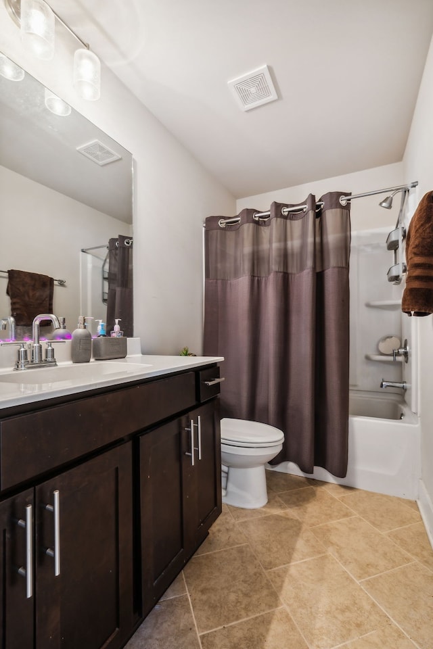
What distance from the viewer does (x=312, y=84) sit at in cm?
164

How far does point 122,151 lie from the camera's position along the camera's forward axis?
1.62 meters

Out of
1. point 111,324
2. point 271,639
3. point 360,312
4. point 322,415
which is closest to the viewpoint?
point 271,639

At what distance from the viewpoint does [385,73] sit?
61.9 inches

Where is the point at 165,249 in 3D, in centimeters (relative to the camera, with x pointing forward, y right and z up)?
(196, -33, 48)

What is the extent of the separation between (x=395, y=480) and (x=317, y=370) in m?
0.75

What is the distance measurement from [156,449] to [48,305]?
73 centimetres

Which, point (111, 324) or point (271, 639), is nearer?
point (271, 639)

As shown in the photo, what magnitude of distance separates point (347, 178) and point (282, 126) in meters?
0.90

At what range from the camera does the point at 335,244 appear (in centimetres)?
194

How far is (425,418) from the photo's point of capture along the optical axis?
1612mm

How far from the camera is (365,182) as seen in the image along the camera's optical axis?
2488mm

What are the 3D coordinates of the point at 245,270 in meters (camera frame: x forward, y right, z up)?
(2.22, 0.21, 0.39)

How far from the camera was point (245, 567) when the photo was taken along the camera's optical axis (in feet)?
4.13

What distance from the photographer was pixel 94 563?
744mm

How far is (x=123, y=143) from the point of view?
64.4 inches

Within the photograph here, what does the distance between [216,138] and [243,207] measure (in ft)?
3.18

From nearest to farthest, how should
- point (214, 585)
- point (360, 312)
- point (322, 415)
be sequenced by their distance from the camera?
point (214, 585) < point (322, 415) < point (360, 312)

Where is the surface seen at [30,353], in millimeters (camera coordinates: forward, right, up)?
(1112, -670, -106)

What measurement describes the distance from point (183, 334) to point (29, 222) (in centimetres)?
116

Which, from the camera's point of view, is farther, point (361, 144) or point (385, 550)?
point (361, 144)

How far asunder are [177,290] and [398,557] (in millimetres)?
1779
